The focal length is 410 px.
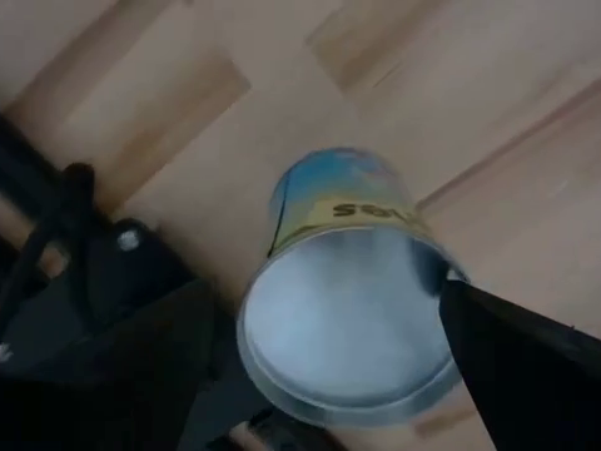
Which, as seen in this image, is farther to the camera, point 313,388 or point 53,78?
point 53,78

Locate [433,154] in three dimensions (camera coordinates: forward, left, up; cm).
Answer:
(19.1, -6.3, 3.3)

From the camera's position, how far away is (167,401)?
7.6cm

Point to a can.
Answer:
[346, 301]

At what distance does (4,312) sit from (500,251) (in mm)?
232

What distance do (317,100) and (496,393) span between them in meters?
0.14

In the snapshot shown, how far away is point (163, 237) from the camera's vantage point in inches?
8.40

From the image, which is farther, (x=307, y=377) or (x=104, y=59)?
(x=104, y=59)

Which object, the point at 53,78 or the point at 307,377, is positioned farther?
the point at 53,78

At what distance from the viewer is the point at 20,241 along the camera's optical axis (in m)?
0.22

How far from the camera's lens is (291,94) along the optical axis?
0.602 ft

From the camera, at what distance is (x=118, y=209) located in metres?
0.21

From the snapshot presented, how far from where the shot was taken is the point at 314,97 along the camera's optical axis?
18.3cm

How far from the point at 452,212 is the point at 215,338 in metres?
0.14

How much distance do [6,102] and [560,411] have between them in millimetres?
237

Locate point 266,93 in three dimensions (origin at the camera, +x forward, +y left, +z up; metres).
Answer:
(0.184, 0.016, 0.060)

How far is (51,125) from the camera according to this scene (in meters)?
0.19

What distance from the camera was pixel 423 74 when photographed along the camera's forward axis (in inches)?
7.00
